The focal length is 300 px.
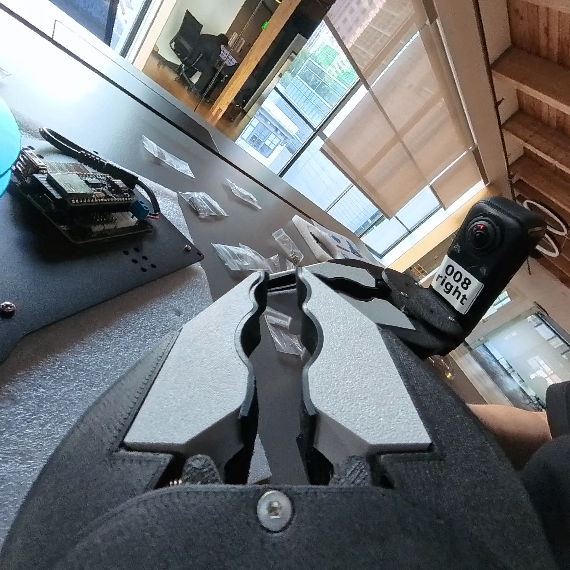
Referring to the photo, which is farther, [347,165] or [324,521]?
[347,165]

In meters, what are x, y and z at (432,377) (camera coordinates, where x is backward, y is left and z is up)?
(-0.078, -0.039, -0.024)

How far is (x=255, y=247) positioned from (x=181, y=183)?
114mm

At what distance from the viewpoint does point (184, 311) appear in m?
0.214

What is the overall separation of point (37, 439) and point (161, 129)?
43.5 centimetres

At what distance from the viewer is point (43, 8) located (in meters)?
0.435

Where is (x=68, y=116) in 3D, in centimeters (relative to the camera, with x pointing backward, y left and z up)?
(-28.8, 19.9, 15.5)

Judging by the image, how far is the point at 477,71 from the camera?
12.863 ft

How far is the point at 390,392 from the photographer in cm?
7.4

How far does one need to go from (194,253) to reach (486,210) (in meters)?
0.220

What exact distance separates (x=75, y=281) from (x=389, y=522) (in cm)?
17.6

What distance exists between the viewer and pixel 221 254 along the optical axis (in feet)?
1.027

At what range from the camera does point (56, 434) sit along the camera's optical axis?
115 mm

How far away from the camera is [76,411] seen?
126 mm

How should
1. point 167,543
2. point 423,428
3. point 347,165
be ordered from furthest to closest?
point 347,165, point 423,428, point 167,543

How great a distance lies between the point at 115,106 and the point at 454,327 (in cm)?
44.0

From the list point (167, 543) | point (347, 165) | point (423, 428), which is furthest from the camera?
point (347, 165)

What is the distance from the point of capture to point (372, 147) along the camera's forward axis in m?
4.420

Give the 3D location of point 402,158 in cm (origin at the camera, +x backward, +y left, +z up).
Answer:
(-478.9, -183.3, 193.7)

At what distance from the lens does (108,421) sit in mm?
67

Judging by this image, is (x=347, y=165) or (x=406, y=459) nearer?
(x=406, y=459)

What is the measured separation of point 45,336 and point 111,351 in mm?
29
